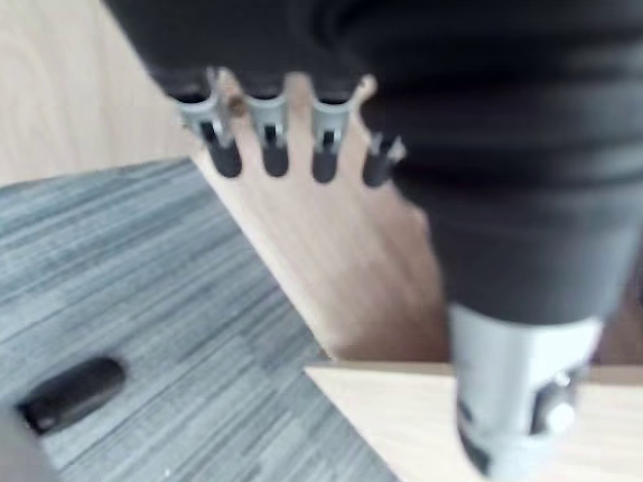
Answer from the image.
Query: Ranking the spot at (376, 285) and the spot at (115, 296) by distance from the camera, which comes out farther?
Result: The spot at (376, 285).
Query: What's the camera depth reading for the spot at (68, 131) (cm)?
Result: 38.7 centimeters.
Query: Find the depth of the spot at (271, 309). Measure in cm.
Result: 62.8 centimeters.
